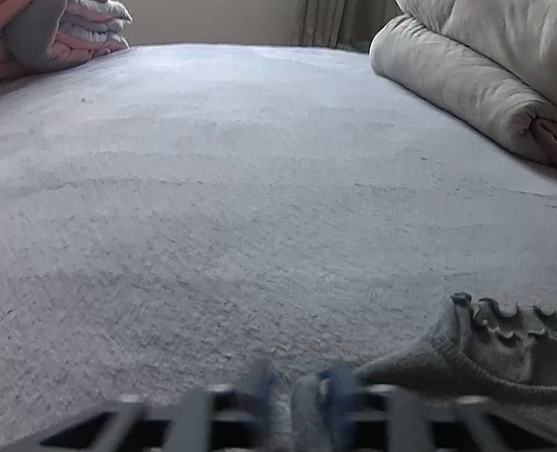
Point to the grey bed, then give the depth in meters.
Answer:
(191, 215), 0.265 meters

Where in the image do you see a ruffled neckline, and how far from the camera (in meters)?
[522, 343], 0.167 meters

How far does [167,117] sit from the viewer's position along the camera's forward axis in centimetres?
46.2

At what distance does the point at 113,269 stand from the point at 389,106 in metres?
0.507

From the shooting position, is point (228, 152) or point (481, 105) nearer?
point (228, 152)

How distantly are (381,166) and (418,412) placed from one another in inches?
12.05

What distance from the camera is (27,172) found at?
0.317 metres

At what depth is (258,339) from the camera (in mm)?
176

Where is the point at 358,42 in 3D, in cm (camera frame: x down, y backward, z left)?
(-101.3, -207.4, -41.8)

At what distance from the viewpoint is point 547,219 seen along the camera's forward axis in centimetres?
31.1

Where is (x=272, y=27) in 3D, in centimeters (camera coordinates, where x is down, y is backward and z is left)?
(-106.3, -202.5, 3.9)

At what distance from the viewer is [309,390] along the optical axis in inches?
5.82

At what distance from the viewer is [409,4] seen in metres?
0.734

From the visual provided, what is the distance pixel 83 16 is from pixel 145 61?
0.221 m

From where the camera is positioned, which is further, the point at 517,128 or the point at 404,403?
the point at 517,128

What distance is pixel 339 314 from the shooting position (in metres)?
0.194

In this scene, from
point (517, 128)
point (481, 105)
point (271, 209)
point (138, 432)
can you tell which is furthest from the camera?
point (481, 105)

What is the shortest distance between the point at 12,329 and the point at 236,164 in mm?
227

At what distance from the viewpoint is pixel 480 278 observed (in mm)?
227
